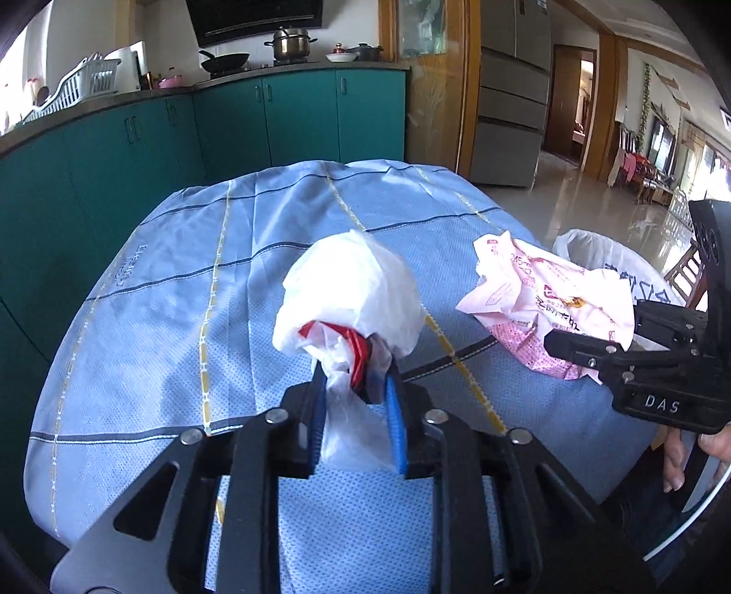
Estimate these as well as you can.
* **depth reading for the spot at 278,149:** 5 feet
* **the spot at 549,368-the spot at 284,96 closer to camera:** the spot at 549,368
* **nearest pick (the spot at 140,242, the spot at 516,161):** the spot at 140,242
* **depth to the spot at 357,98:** 4 feet
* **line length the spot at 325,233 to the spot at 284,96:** 5 feet
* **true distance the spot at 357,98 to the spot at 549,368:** 6 feet
